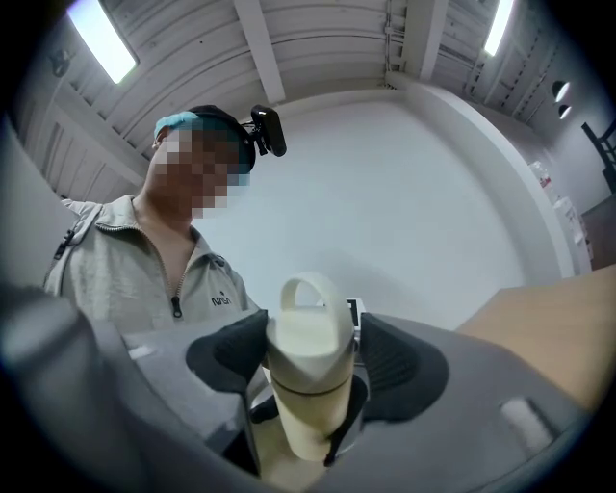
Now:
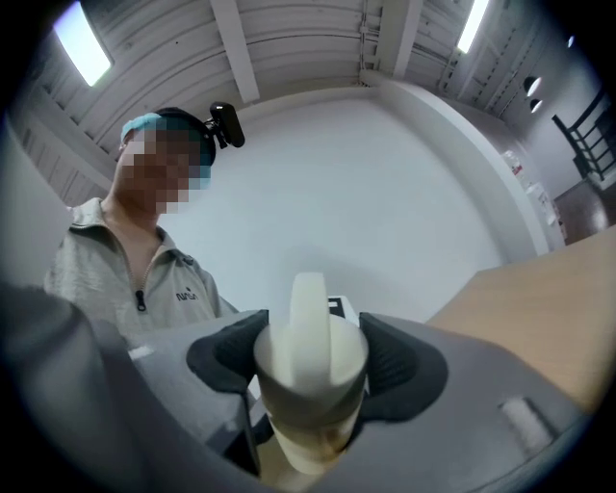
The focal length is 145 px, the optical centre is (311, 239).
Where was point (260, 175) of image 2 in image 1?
[287, 179]
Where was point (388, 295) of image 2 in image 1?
[410, 306]
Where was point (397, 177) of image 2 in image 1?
[424, 185]
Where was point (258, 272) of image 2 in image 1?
[283, 275]
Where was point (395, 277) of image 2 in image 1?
[418, 289]
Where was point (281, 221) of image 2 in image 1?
[308, 226]
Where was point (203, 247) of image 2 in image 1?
[230, 247]
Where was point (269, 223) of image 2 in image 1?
[295, 228]
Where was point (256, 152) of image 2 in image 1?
[283, 155]
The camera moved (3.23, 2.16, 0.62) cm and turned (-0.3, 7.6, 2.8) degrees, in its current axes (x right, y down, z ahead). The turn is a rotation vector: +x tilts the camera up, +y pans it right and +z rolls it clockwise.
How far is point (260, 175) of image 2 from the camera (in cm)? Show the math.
Same point in image 1: (287, 179)
Lens distortion: small
Without the rotation = (287, 179) rotated by (0.3, -7.6, -2.8) degrees = (264, 178)
Shift in x = 264 - 260 = 4 px, too small to triangulate
Depth ≈ 78.1 cm
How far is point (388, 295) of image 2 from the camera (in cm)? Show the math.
Same point in image 1: (410, 306)
Lens distortion: too large to triangulate
Depth ≈ 57.6 cm
